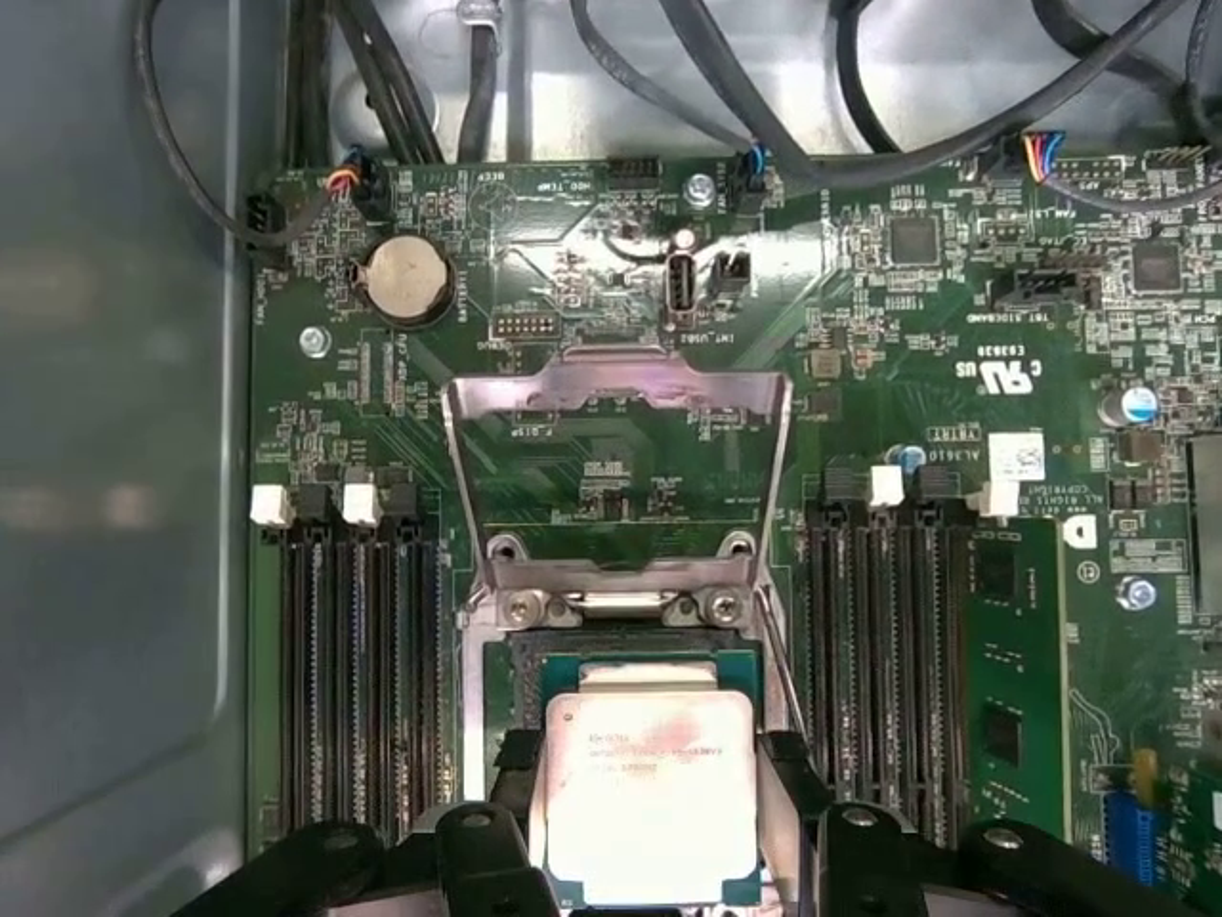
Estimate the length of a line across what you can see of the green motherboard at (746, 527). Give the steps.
True span ≈ 21.6 cm
Edges: (258, 524), (1193, 531)
Apparent span = sqrt((1193 - 258)^2 + (531 - 524)^2) = 935 px
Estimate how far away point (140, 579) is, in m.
0.147
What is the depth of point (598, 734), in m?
0.155
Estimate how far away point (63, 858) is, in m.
0.126
